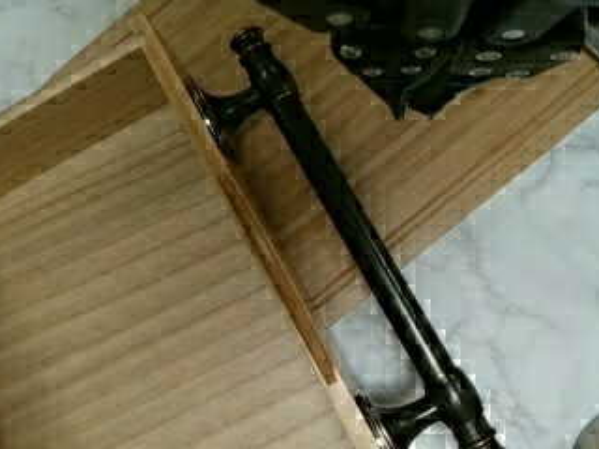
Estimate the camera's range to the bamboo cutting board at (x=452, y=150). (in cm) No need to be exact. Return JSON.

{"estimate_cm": 43}

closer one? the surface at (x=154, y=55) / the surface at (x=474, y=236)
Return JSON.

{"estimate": "surface at (x=154, y=55)"}

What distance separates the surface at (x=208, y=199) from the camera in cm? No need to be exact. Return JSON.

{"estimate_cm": 44}

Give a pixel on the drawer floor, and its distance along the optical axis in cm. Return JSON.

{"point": [105, 307], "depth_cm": 44}

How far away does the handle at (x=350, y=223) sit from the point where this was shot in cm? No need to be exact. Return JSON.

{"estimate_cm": 37}

